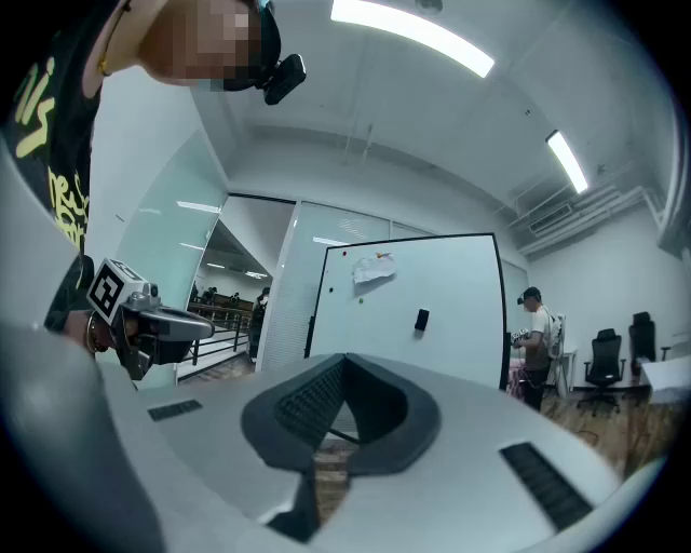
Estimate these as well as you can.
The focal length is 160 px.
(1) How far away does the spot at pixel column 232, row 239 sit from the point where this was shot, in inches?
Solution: 91.1
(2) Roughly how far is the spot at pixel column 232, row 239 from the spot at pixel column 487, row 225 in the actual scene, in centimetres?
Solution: 453.9
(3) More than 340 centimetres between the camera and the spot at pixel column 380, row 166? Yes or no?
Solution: no
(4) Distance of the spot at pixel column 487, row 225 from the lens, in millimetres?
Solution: 2445
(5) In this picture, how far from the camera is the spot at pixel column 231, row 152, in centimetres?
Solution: 175.8
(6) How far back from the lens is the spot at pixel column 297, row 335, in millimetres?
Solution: 1355
